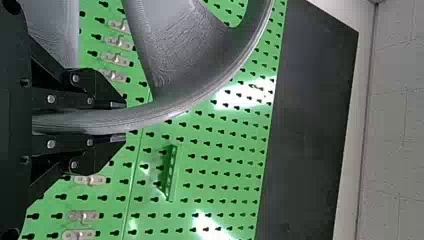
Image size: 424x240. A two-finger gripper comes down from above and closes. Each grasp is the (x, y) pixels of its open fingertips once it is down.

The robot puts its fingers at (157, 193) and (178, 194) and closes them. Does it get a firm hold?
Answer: No

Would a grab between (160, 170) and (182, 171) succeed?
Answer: Yes

